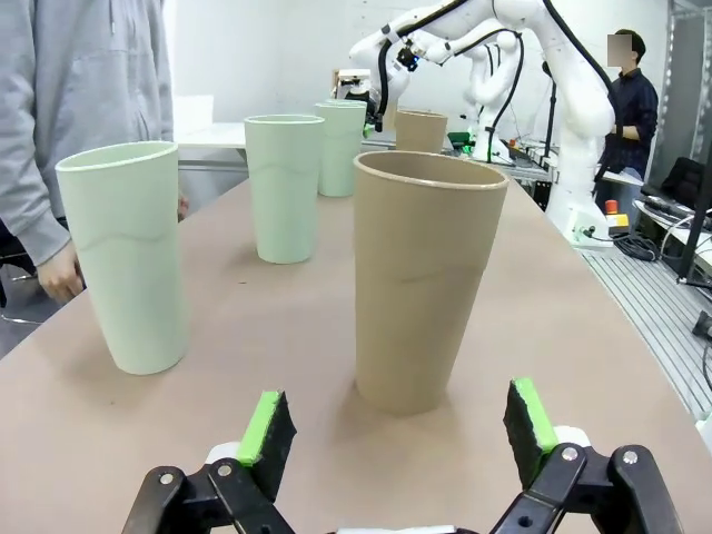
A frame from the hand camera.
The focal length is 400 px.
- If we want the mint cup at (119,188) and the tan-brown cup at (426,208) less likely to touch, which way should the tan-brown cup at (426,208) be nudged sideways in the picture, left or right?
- right
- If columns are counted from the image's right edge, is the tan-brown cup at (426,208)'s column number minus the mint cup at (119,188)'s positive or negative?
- negative
